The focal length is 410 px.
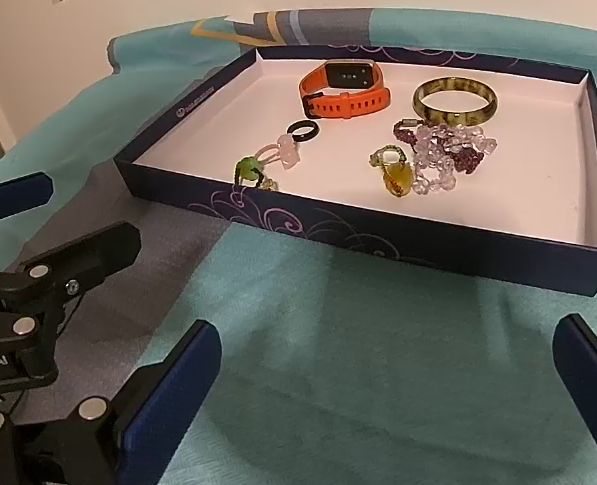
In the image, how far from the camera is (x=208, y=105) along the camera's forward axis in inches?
12.83

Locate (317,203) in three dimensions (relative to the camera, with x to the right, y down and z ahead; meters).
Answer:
(0.009, -0.017, 0.185)

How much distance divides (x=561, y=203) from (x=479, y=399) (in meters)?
0.121

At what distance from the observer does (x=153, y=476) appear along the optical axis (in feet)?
0.238

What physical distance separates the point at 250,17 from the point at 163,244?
31.2 centimetres

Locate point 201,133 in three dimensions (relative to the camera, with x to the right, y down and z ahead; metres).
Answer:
(-0.080, -0.084, 0.314)

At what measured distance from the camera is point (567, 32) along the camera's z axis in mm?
261

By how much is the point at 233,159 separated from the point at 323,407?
18.5 centimetres

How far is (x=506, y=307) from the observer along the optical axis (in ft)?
0.516

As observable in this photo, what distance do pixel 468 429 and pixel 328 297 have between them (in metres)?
0.085

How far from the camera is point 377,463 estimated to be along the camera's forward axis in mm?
129

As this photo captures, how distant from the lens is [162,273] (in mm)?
221

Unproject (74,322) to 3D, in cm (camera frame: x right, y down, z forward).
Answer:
(-13.2, 4.7, 20.9)

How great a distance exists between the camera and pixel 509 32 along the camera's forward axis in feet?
0.943

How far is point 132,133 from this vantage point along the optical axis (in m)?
0.355

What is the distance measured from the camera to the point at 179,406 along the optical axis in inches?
3.49

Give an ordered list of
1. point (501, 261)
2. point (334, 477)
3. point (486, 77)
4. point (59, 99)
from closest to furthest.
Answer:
1. point (334, 477)
2. point (501, 261)
3. point (486, 77)
4. point (59, 99)

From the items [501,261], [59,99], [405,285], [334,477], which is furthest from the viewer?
[59,99]

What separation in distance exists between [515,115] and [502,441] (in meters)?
0.221

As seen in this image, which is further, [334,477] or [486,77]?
[486,77]

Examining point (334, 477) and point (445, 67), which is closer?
point (334, 477)

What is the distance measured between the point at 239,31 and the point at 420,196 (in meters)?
0.335

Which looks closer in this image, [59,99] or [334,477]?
[334,477]
